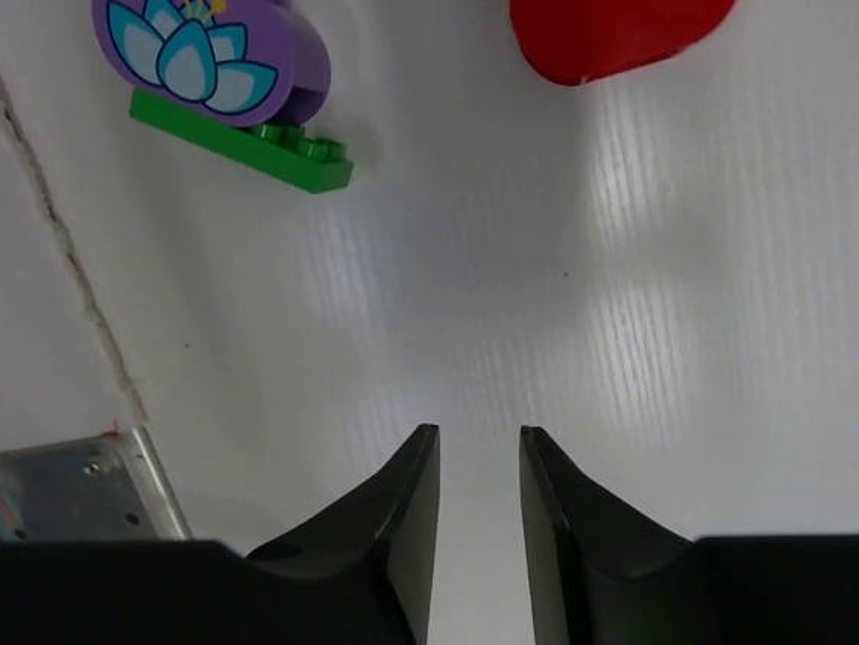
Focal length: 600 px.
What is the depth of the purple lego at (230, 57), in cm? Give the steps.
Physical size ≈ 6.6 cm
Opposite edges: (108, 57), (328, 57)
Size in the image = 328 - 108 = 220 px
Distance = focal length · physical size / size in the image = 600 · 6.6 / 220 = 18.0 cm
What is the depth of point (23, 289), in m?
0.24
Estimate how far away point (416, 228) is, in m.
0.22
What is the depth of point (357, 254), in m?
0.22
